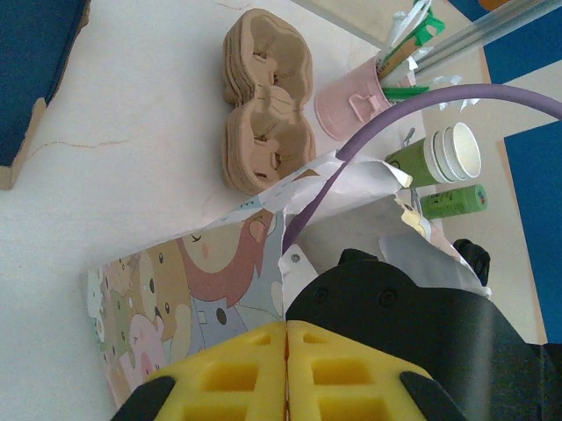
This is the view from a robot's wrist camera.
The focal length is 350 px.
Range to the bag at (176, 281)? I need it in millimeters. Around 159 mm.
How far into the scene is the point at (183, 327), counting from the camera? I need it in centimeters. Around 15.5 cm.
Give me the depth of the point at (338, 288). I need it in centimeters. Around 12.4 cm.
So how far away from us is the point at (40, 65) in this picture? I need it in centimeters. Around 30.1 cm.
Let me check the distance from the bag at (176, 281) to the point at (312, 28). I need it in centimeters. Around 54.6 cm.
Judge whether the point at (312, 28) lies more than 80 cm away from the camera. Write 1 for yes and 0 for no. 0
